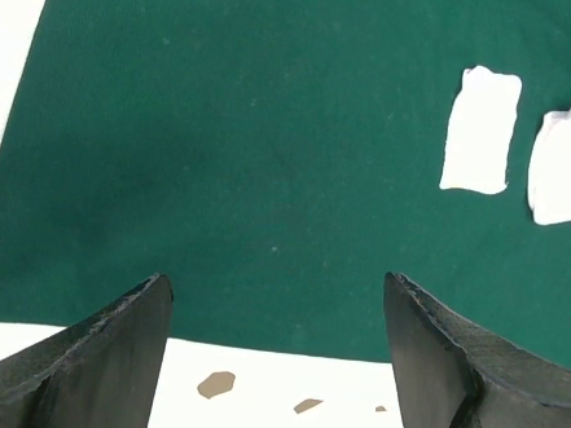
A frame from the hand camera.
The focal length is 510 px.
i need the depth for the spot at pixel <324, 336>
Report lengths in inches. 10.5 inches
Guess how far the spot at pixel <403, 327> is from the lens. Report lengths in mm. 124 millimetres
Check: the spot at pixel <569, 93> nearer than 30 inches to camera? Yes
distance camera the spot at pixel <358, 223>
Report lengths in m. 0.258 metres
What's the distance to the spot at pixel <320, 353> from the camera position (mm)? 269 millimetres
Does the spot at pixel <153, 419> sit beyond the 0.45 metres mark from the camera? No
